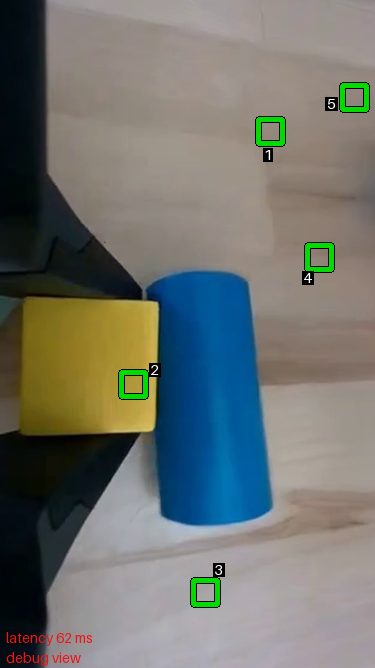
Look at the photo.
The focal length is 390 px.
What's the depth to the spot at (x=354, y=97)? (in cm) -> The camera is 16.6 centimeters from the spot at (x=354, y=97).
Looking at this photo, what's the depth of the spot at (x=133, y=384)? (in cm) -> About 8.9 centimeters from the camera.
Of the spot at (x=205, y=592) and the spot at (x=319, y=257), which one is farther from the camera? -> It would be the spot at (x=319, y=257).
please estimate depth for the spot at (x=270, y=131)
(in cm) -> The depth is 15.2 centimeters.
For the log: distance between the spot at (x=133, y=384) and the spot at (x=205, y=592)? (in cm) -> Roughly 7.1 centimeters in a straight line.
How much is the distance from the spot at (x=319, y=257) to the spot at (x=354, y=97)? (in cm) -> 8.1 centimeters
